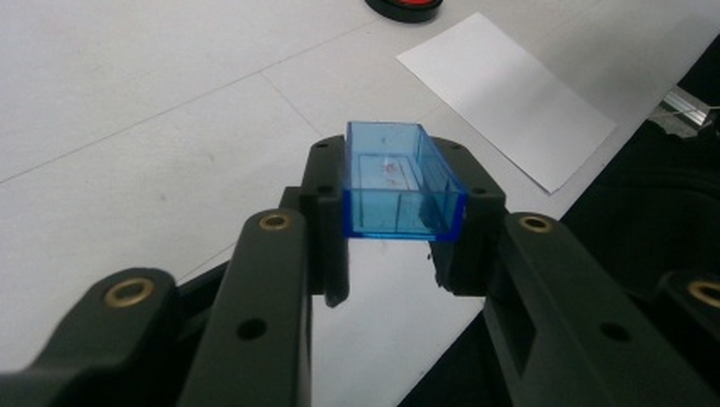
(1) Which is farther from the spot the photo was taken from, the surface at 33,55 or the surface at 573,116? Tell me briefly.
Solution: Farther: the surface at 573,116
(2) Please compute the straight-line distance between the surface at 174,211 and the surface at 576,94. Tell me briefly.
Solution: About 30.3 cm.
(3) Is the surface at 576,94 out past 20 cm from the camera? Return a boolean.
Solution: True
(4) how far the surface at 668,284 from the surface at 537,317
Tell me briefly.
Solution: They're about 2.4 cm apart.
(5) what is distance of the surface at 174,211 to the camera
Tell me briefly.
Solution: The camera is 18.5 cm from the surface at 174,211.
